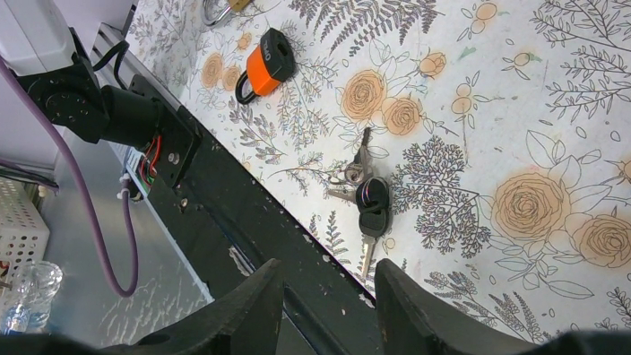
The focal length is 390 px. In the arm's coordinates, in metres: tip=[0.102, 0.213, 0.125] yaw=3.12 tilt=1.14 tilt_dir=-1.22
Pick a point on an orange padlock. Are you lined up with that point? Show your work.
Orange padlock: at (270, 66)
Where the gripper would land, going straight down: (451, 268)
Gap right in the image ≈ -0.141 m
Gap up in the image ≈ 0.174 m
Image right, in the arm's axes = (cos(yaw), sin(yaw)) = (cos(3.12), sin(3.12)) = (-1.000, 0.022)
Image up, in the arm's axes = (-sin(yaw), cos(yaw)) = (-0.022, -1.000)
Move = gap right · image right + gap up · image up = -0.141 · (-1.000, 0.022) + 0.174 · (-0.022, -1.000) = (0.137, -0.177) m
Target = tip + move = (0.102, 0.213) + (0.137, -0.177) = (0.239, 0.036) m
Length of the move = √(0.137² + (-0.177)²) = 0.224 m
Lined up (within 0.02 m)? 0.224 ≥ 0.02, so no
